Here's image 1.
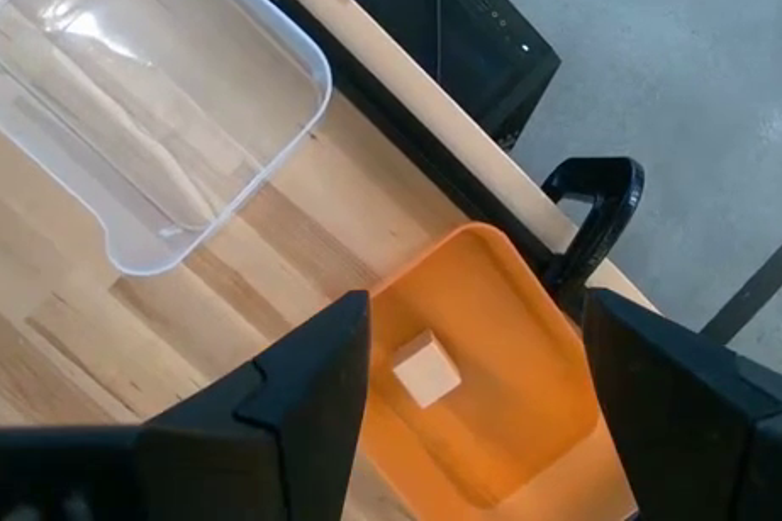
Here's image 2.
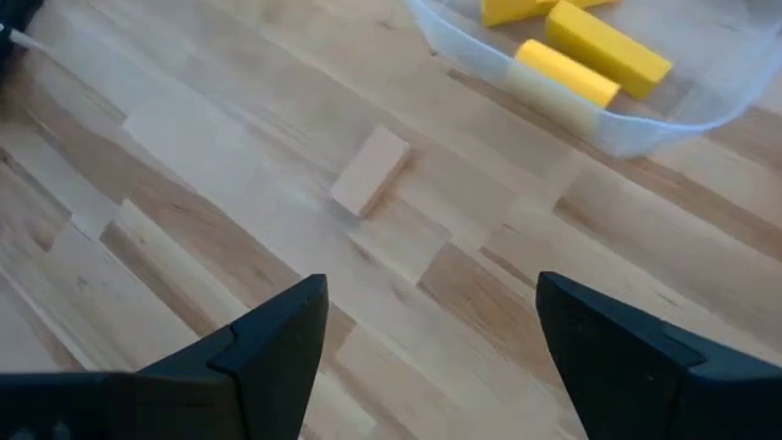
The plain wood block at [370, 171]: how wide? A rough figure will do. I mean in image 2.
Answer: About 33 mm, judging by the image.
